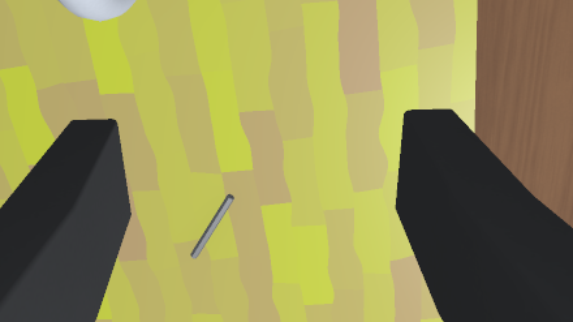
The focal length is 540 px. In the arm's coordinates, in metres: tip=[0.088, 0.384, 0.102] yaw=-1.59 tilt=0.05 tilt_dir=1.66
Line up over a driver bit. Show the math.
Driver bit: at (212, 226)
Spot straight below the gripper: (267, 49)
Error right in the image ~ -0.022 m
Error up in the image ~ -0.068 m
Image right, in the arm's axes = (cos(yaw), sin(yaw)) = (cos(-1.59), sin(-1.59)) = (-0.019, -1.000)
Image up, in the arm's axes = (-sin(yaw), cos(yaw)) = (1.000, -0.019)
Move = error right * image right + error up * image up = -0.022 * (-0.019, -1.000) + (-0.068) * (1.000, -0.019) = (-0.068, 0.023) m
Goal = tip + move = (0.088, 0.384) + (-0.068, 0.023) = (0.020, 0.407) m
Distance to move = sqrt((-0.068)**2 + 0.023**2) = 0.072 m
Already lined up (within 0.02 m)? 0.072 >= 0.02, so no
